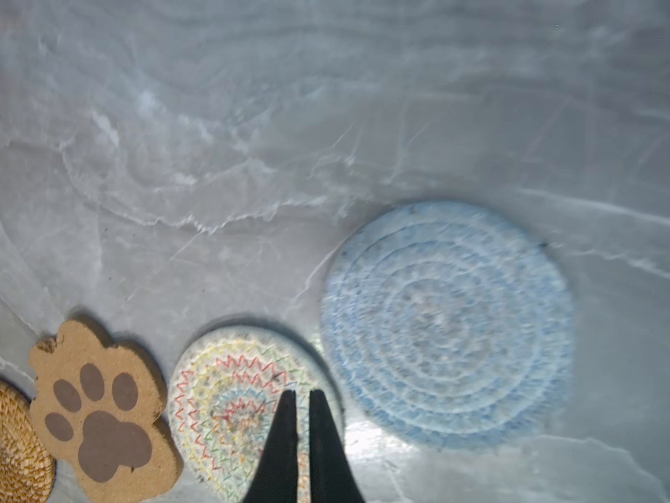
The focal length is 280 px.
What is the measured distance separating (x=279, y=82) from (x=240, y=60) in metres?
0.023

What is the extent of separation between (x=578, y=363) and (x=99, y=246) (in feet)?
0.830

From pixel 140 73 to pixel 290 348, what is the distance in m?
0.159

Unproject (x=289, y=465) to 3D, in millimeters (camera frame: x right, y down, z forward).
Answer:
(-11, 45, 64)

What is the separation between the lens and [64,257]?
0.544 ft

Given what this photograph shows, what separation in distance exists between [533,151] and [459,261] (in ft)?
0.163

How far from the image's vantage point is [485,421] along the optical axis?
136 millimetres

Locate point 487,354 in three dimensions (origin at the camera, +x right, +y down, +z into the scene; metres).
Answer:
(0.065, 0.042, 0.131)

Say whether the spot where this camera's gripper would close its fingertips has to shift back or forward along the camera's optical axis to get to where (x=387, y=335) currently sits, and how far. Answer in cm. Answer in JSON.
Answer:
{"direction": "forward", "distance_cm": 4.2}

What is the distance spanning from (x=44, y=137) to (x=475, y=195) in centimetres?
24.4

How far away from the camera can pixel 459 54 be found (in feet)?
0.391

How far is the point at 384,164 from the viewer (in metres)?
0.130

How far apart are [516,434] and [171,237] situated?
191mm

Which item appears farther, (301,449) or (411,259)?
(301,449)

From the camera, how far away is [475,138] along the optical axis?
0.404ft

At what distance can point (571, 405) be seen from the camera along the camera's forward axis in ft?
0.437

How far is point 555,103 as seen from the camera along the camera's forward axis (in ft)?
0.385

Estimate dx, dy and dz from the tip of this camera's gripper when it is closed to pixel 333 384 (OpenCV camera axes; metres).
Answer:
(0.009, 0.016, 0.053)

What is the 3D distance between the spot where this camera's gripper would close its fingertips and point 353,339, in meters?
0.049

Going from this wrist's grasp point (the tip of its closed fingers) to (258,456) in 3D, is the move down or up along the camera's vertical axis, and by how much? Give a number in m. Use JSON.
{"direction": "down", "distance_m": 0.060}

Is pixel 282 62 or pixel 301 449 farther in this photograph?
pixel 301 449

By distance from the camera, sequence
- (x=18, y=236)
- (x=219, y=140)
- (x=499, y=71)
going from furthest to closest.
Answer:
1. (x=18, y=236)
2. (x=219, y=140)
3. (x=499, y=71)

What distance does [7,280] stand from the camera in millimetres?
177

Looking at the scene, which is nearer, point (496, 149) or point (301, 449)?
point (496, 149)

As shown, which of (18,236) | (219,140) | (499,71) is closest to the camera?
(499,71)

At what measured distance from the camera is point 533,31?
0.115 m

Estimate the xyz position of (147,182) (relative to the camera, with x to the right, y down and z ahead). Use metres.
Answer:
(-0.106, -0.037, 0.149)
